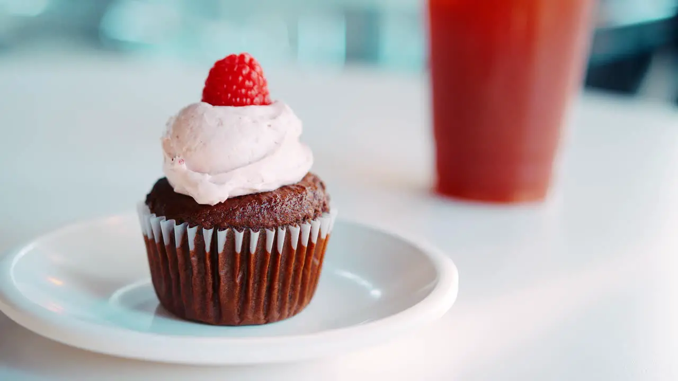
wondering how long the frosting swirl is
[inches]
Approximately 2.0 inches.

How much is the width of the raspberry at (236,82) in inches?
Approximately 0.9 inches.

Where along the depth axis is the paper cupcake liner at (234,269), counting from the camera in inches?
Approximately 14.6 inches.

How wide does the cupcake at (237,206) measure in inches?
Approximately 2.7 inches.

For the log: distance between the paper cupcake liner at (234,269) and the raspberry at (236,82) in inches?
Approximately 2.6 inches.

